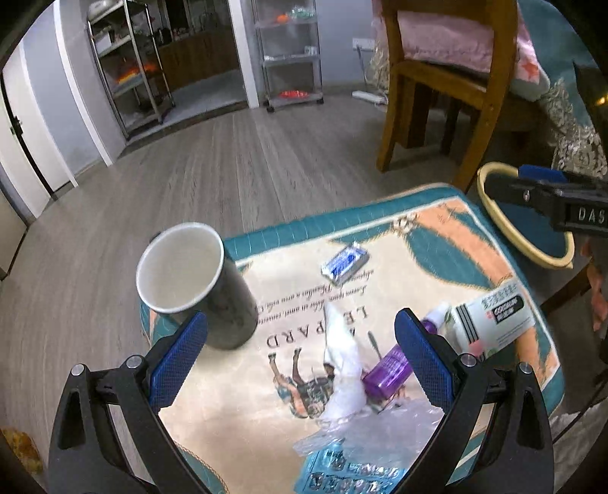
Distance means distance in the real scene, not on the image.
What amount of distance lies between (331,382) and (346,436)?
61mm

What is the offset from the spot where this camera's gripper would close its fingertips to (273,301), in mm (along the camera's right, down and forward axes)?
(-31, 24, 126)

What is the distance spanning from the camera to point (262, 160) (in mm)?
860

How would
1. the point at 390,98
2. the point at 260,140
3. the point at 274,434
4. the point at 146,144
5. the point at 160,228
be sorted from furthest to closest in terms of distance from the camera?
1. the point at 146,144
2. the point at 260,140
3. the point at 160,228
4. the point at 390,98
5. the point at 274,434

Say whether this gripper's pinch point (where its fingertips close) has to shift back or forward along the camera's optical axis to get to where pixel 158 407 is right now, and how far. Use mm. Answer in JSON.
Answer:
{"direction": "back", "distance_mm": 76}

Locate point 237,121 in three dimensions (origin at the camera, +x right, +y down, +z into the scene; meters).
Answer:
(-0.373, -0.738, 1.179)

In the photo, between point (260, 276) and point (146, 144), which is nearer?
point (260, 276)

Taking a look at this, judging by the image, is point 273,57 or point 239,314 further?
point 273,57

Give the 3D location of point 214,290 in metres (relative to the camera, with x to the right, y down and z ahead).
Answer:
(-0.059, 0.028, 0.149)

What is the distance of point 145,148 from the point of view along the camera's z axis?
1.197m

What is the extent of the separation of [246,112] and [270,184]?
84.9 centimetres

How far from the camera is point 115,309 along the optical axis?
511 millimetres

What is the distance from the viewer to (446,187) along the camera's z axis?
344 mm

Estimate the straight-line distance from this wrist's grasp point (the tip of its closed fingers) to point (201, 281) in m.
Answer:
0.126

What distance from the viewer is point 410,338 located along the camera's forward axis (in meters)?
0.087

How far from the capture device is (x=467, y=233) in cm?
28.1

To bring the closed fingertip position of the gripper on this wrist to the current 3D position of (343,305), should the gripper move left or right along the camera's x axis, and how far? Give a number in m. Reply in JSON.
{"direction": "right", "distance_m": 0.046}

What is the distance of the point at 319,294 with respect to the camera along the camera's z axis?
0.844 feet

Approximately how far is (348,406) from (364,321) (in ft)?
0.314

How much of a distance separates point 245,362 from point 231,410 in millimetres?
55

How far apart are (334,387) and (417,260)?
181mm

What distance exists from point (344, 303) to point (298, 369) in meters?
0.087

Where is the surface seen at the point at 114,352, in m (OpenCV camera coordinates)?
(-0.505, 0.280, 0.433)

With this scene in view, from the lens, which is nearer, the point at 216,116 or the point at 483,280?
the point at 483,280

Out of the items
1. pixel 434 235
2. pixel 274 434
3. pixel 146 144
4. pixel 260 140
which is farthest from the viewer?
pixel 146 144

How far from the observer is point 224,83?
2.027 metres

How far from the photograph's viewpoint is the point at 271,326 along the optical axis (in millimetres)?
239
